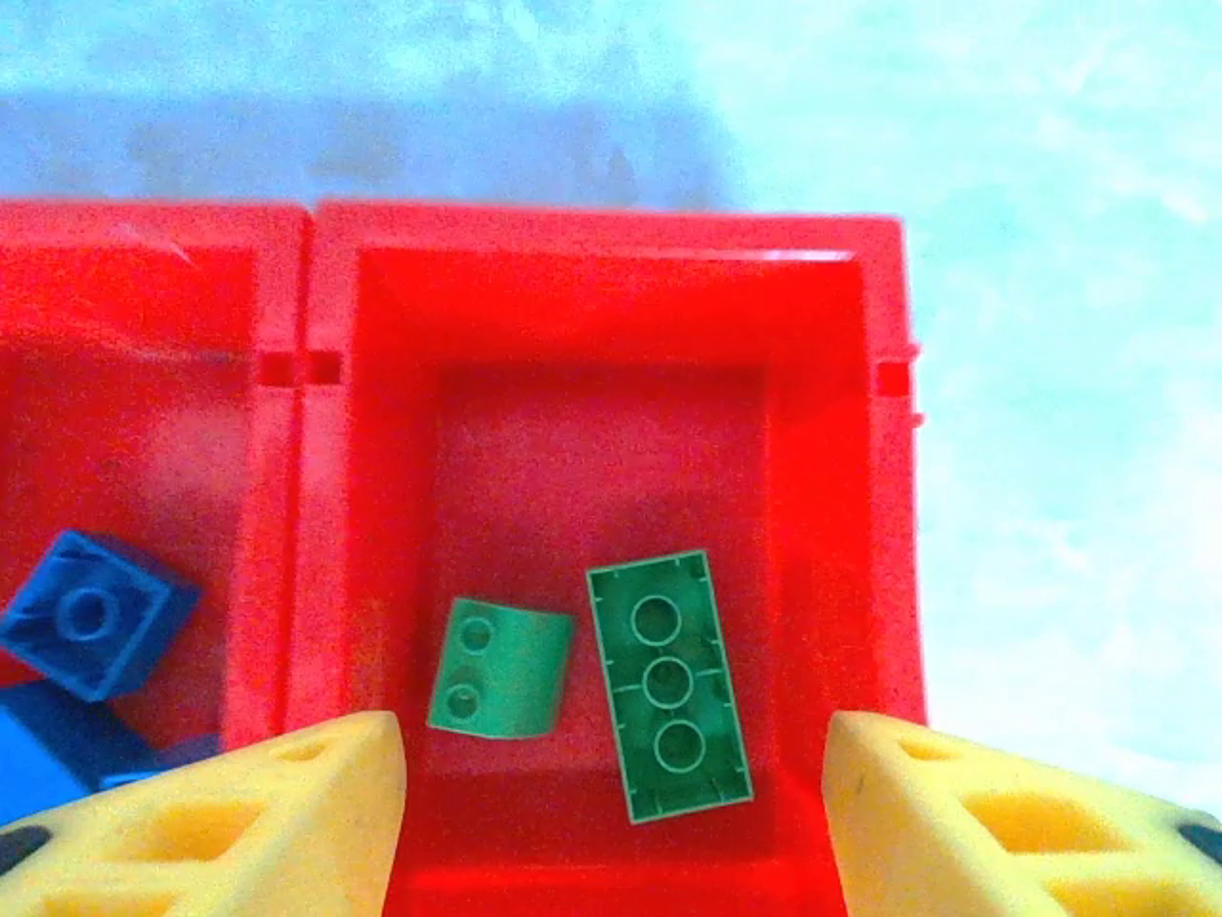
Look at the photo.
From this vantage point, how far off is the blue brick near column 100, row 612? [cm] around 19.1 cm
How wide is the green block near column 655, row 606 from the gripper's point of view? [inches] around 1.2 in
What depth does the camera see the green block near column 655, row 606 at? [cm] around 19.4 cm
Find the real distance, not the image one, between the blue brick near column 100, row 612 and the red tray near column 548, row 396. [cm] around 13.0 cm
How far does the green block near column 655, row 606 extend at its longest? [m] around 0.064 m
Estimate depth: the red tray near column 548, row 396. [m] around 0.221 m
